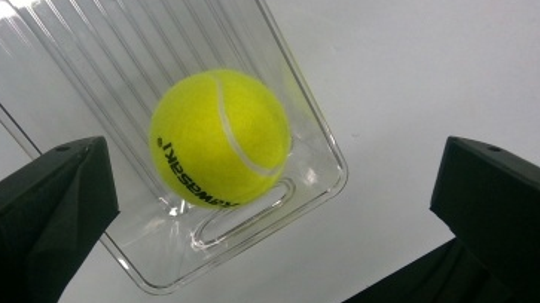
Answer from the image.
the tennis ball distance from lens = 13 centimetres.
the tennis ball width across = 6 centimetres.
